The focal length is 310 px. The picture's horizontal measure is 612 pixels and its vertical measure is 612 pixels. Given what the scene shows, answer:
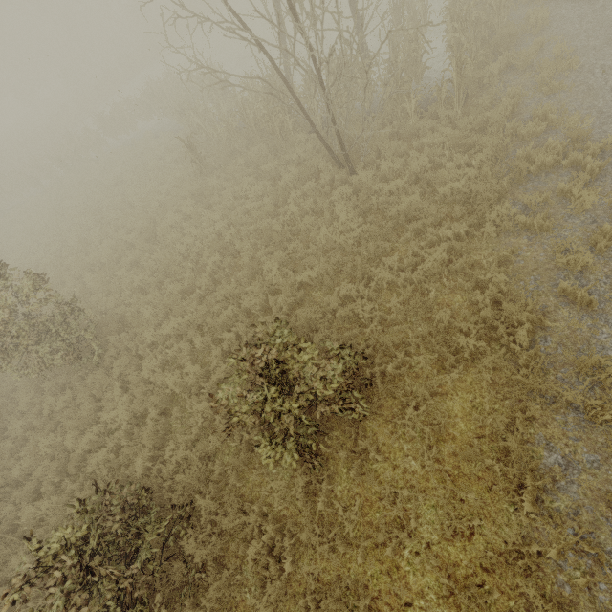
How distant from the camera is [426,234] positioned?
7.16 m

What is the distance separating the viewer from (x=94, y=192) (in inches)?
650

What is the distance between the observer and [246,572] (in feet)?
17.3

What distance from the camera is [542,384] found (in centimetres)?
459

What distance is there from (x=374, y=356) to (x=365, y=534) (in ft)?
9.94

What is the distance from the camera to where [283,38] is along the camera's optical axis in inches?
500

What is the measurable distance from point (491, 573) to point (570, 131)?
329 inches

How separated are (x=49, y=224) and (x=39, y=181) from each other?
8.78m

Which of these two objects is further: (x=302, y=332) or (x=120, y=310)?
(x=120, y=310)

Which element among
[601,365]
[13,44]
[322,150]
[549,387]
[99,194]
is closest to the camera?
[601,365]

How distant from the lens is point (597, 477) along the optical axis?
410 centimetres

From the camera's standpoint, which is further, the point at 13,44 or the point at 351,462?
the point at 13,44

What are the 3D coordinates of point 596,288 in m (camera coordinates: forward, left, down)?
(5.24, -4.97, -0.30)

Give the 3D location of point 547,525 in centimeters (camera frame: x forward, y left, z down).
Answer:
(404, -319, 290)

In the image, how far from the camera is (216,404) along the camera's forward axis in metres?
4.43

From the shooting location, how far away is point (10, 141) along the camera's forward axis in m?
30.9

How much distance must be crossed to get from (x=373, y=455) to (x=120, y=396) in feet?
23.8

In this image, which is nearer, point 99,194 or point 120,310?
point 120,310

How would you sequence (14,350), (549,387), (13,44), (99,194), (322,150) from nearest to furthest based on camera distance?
(549,387) → (14,350) → (322,150) → (99,194) → (13,44)

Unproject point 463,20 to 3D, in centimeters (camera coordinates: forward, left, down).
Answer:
(899, -462, -839)
